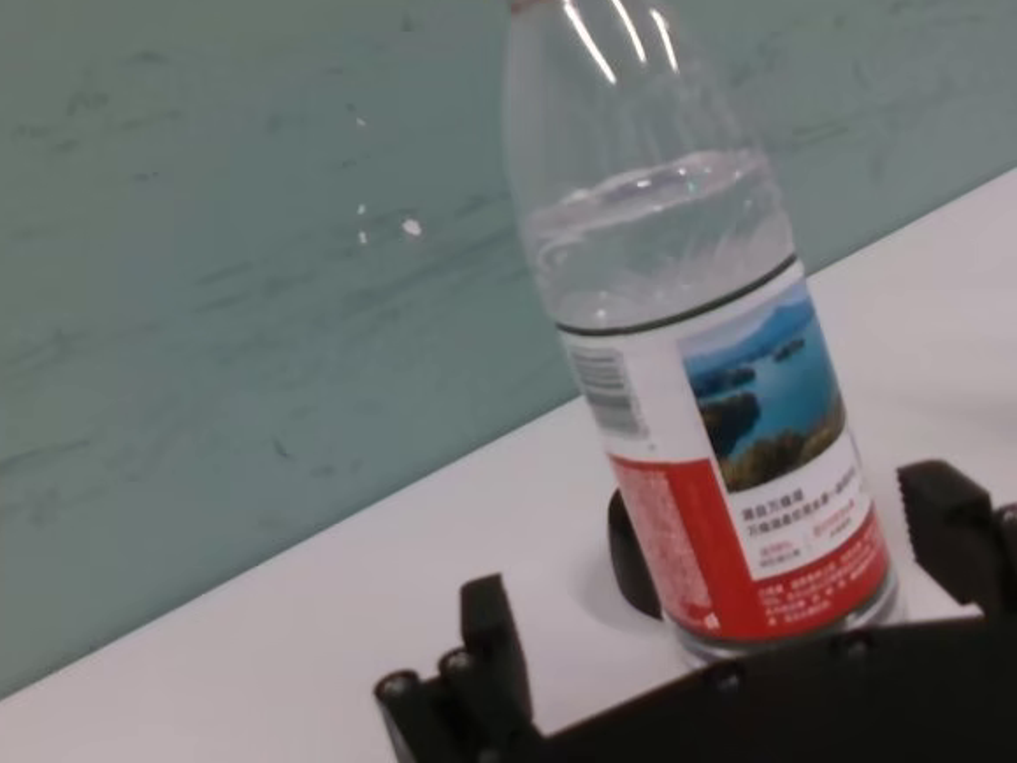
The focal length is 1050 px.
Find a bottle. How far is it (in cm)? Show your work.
Position in the image: (656, 227)
Edges: (546, 310), (790, 237)
Size in pixels = sqrt((790 - 546)^2 + (310 - 237)^2) = 255 px
Physical size ≈ 6.0 cm
Distance from the camera = focal length * physical size / size in pixels = 1050 * 6.0 / 255 = 24.7 cm
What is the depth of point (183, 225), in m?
0.490
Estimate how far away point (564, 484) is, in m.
0.486
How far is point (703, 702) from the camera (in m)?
0.135
